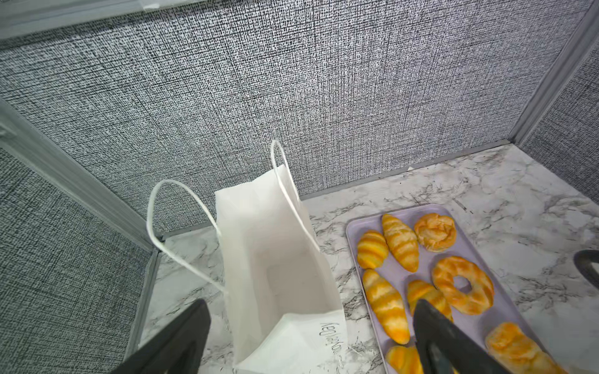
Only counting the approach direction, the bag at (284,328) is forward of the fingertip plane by 63 mm.
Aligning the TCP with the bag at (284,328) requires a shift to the left.
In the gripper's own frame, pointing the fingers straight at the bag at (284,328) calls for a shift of 22 mm to the left and 112 mm down.
